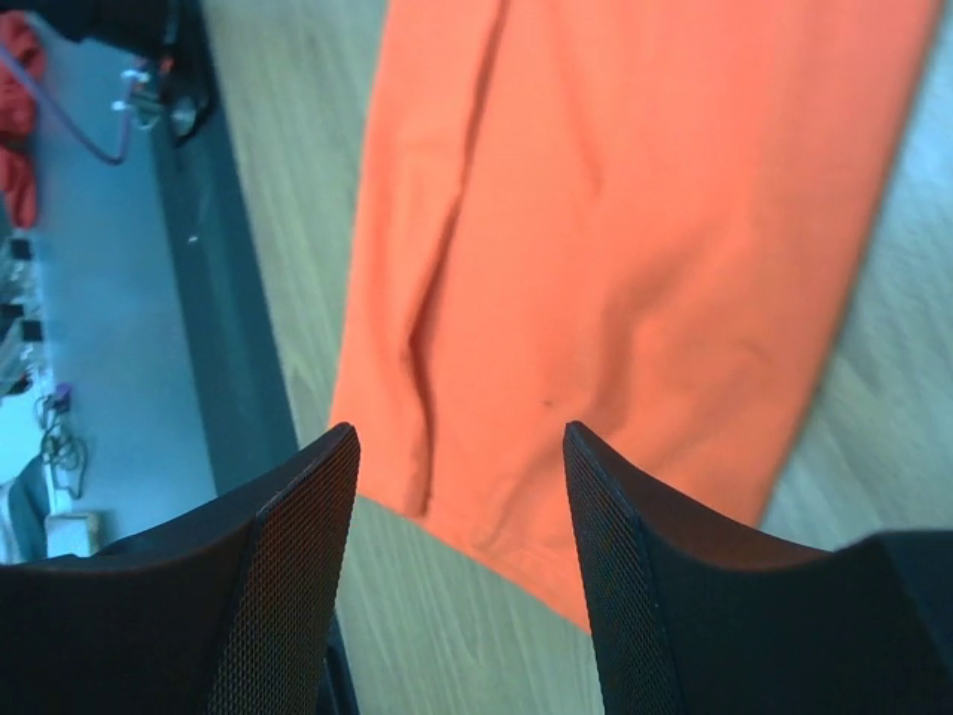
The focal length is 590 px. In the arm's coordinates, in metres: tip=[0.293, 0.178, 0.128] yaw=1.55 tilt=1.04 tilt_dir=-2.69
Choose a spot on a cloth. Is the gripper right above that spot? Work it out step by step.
Cloth: pixel (617, 204)
Spot straight below the gripper: (637, 408)
Offset right in the image ≈ -0.007 m
Offset up in the image ≈ 0.082 m
Image right, in the arm's axes = (cos(yaw), sin(yaw)) = (cos(1.55), sin(1.55)) = (0.021, 1.000)
Image up, in the arm's axes = (-sin(yaw), cos(yaw)) = (-1.000, 0.021)
Move = offset right × image right + offset up × image up = -0.007 × (0.021, 1.000) + 0.082 × (-1.000, 0.021) = (-0.082, -0.005) m
New position = tip + move = (0.293, 0.178) + (-0.082, -0.005) = (0.211, 0.173) m
Distance to move = √((-0.082)² + (-0.005)²) = 0.082 m
Lined up (within 0.02 m)? 0.082 ≥ 0.02, so no
